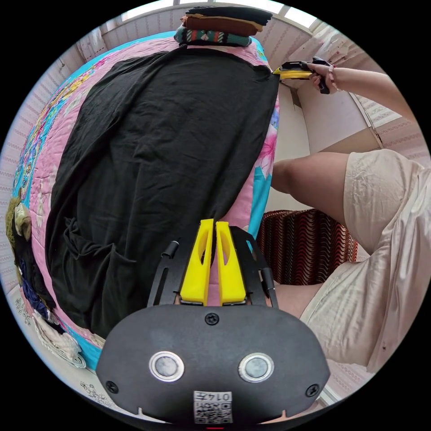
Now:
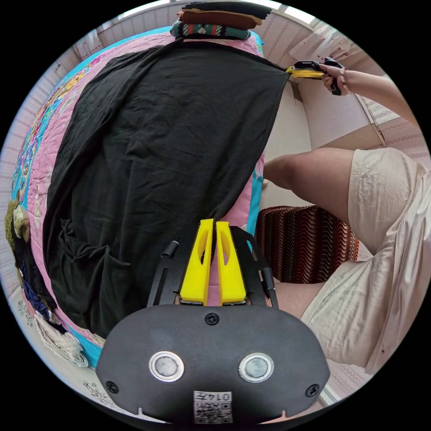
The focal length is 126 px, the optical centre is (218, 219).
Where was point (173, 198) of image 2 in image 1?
[178, 199]
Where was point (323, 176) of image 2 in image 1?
[320, 179]
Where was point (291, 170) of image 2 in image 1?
[289, 174]
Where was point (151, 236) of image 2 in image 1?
[156, 235]
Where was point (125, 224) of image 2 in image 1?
[131, 223]
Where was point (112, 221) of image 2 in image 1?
[118, 220]
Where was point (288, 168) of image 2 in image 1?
[287, 173]
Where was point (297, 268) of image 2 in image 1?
[297, 270]
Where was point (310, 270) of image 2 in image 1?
[309, 272]
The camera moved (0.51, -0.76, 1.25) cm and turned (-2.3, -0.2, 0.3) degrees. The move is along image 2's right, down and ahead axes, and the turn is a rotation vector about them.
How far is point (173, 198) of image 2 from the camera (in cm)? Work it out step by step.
In image 1: (178, 199)
Lens distortion: small
With the camera's turn undone = (178, 199) rotated by (2.3, 0.2, -0.3) degrees = (178, 194)
Shift in x = 178 - 173 = 5 px, too small to triangulate
Depth by eye ~ 19.0 cm
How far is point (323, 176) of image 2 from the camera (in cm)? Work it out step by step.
In image 1: (320, 179)
Lens distortion: too large to triangulate
Depth by eye ~ 23.1 cm
